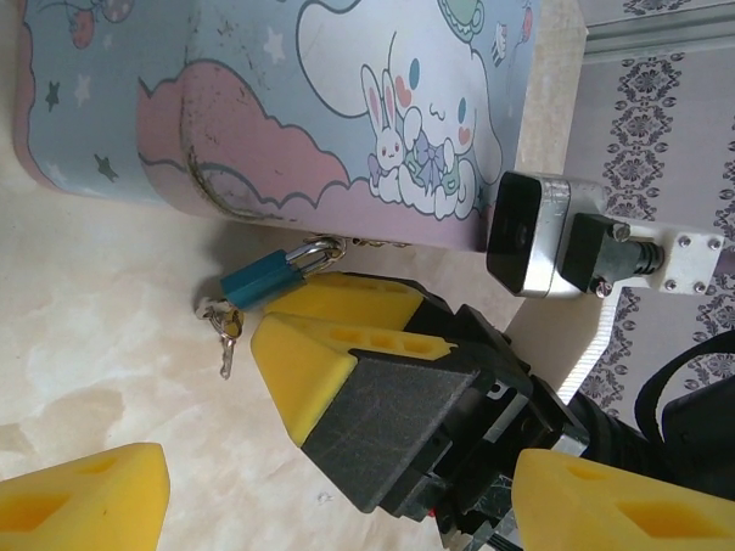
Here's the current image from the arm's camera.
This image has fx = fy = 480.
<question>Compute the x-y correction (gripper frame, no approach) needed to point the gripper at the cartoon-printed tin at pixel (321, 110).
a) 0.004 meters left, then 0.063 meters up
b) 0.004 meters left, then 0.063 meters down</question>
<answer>a) 0.004 meters left, then 0.063 meters up</answer>
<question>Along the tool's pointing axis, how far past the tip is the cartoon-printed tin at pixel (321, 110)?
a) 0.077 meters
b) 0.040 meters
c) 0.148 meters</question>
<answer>b) 0.040 meters</answer>
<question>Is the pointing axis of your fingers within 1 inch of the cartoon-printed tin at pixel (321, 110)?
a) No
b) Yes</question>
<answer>a) No</answer>
